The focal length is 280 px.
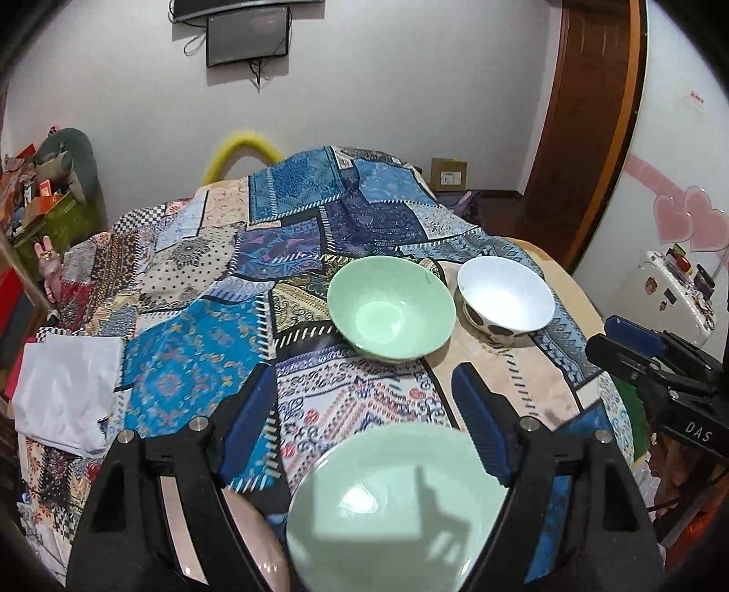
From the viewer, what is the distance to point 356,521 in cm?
17.6

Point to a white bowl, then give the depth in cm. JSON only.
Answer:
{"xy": [506, 298], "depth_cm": 38.4}

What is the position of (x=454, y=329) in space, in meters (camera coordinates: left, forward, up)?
(-0.113, 0.343, -0.044)

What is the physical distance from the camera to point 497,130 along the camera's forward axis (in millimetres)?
1605

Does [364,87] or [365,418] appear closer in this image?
[365,418]

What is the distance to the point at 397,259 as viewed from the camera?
353 millimetres

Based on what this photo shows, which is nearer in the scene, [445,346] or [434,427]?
[434,427]

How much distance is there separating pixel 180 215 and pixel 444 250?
0.678 m

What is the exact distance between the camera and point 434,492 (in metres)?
0.193

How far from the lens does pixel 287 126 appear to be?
4.040 feet

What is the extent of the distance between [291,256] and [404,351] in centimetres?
24.8

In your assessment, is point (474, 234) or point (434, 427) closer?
point (434, 427)

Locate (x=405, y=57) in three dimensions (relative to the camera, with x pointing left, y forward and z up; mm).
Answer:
(-217, 1114, 1299)

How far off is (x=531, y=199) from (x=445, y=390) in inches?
90.33

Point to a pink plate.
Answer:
(254, 546)

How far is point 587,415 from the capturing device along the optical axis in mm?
237

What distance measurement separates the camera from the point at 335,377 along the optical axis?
0.283 meters

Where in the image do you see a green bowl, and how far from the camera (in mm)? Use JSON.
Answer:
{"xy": [392, 314], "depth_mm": 352}

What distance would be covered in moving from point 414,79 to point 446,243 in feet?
4.341

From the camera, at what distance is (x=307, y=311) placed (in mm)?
336

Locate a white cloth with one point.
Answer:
(68, 387)

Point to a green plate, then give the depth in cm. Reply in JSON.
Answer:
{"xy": [396, 509], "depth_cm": 18.5}
